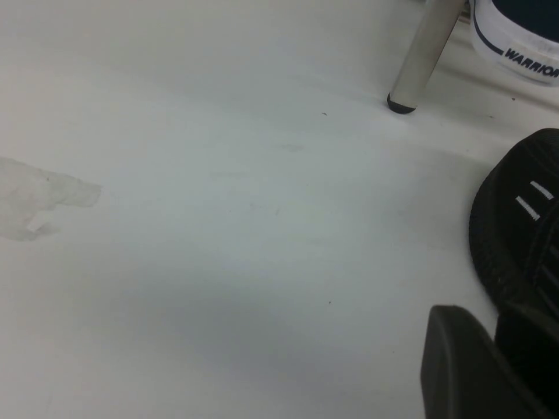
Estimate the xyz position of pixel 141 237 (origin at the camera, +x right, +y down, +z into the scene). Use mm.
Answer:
(-65, 13, 248)

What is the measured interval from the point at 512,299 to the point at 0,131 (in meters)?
0.271

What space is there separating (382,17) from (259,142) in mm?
240

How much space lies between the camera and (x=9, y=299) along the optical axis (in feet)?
0.694

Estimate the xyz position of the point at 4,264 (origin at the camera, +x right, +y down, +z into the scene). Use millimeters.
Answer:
(-115, 23, 221)

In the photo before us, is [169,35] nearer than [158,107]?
No

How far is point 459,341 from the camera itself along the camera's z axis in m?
0.098

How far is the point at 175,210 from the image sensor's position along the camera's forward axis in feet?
0.869

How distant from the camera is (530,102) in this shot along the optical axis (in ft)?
1.451

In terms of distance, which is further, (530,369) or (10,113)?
(10,113)

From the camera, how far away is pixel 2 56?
31.2 cm

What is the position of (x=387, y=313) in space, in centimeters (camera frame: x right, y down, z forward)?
(5.2, 5.1, 25.3)

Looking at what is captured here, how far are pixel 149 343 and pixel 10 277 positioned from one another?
0.210 ft

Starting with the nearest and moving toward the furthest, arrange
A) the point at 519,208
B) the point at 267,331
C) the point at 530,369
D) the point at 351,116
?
the point at 530,369
the point at 267,331
the point at 519,208
the point at 351,116

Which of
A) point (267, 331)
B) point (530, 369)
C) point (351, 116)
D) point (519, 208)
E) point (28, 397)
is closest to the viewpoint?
point (530, 369)

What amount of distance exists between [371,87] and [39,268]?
270 millimetres

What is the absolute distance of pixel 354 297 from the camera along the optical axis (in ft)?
0.837

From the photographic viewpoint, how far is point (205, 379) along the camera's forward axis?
0.209 metres

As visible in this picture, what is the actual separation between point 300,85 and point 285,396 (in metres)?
0.230

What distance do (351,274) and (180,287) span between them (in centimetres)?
8.6

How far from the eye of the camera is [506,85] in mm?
453

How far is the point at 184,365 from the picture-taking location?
0.210 metres

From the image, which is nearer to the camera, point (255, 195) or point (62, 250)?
point (62, 250)
